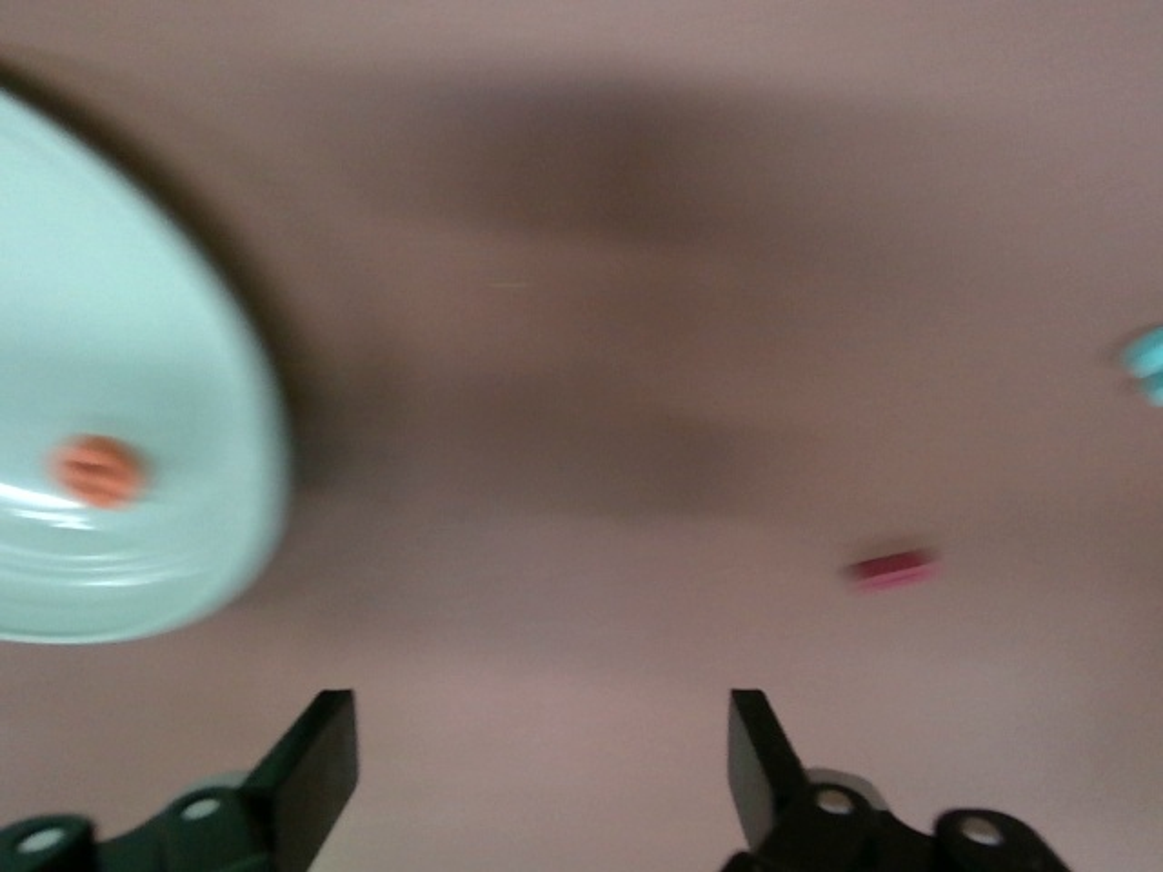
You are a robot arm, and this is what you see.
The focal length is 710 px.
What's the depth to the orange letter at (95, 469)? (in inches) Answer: 9.2in
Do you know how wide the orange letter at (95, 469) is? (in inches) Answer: 1.2in
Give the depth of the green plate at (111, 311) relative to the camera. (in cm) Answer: 20.5cm
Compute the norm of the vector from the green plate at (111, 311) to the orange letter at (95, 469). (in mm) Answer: 61mm
